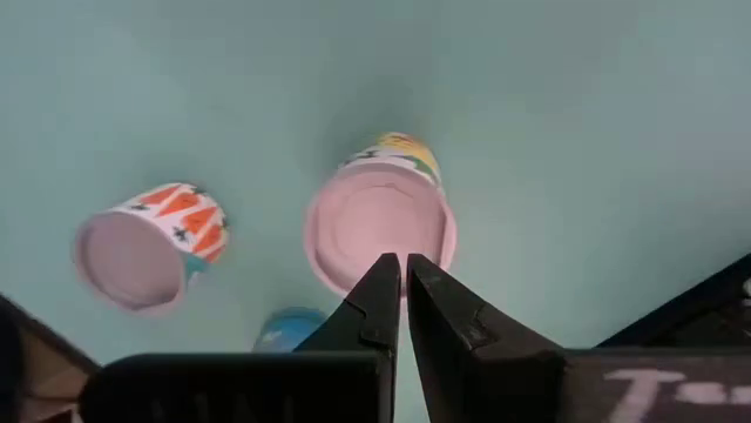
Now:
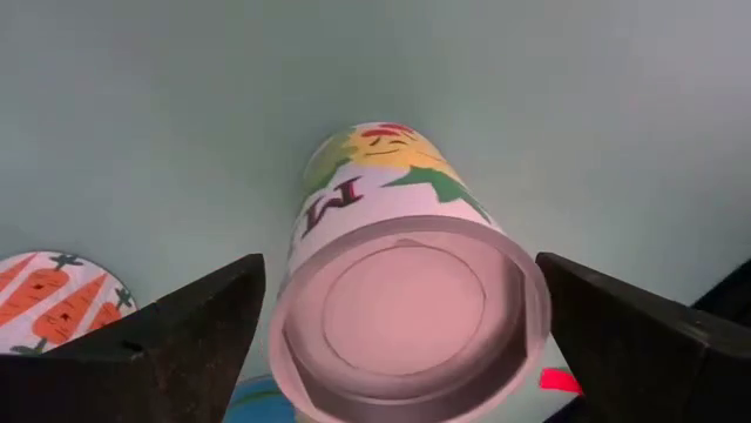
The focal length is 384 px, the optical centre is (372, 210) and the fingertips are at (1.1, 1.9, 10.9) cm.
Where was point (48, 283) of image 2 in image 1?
[189, 200]
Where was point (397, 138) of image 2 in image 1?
[409, 143]
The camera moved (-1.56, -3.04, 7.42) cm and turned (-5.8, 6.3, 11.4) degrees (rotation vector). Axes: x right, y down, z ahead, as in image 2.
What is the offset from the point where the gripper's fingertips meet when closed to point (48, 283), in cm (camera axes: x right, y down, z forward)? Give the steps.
Same point in image 1: (189, 200)
Lens distortion: small
Without the rotation = (189, 200) rotated by (5.8, -6.3, -11.4) degrees = (131, 203)
Disparity in x = 131 - 48 = 83 px
Pixels from centre = 131 - 372 = -241 px
Depth = (focal length · move right - pixels from centre · move ahead) / disparity = (384 · (-1.56) - (-241) · 7.42) / 83 = (-599.04 - (-1788.22)) / 83 = 1189.18 / 83 = 14.3 cm
Right of the camera ≈ -12.2 cm
Down from the camera ≈ 2.8 cm
From the fingertips = (right, down, depth) - fingertips = (-12.2, 2.8, 14.3) - (1.1, 1.9, 10.9) = (-13.3, 0.9, 3.4) cm
Is that point where the fingertips would close? no
